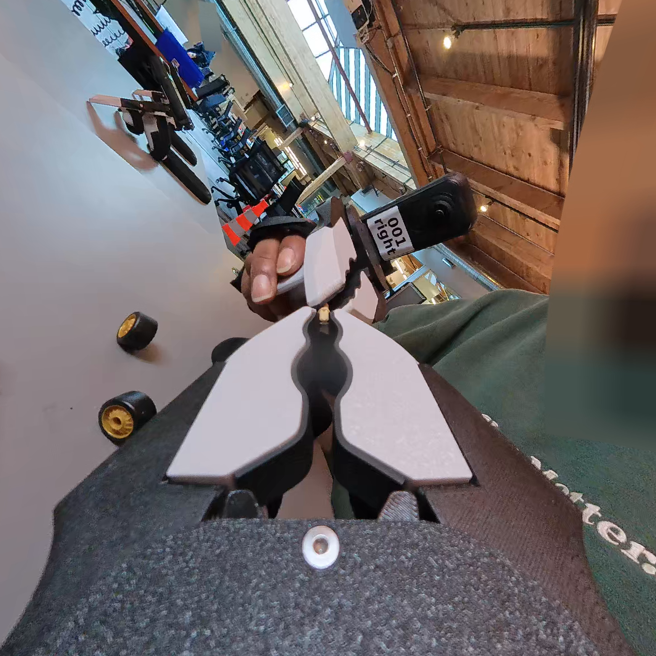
the surface at [137, 62] z-depth (m) = 2.030
the surface at [455, 160] z-depth (m) = 4.884
the surface at [257, 387] camera range (m) = 0.084
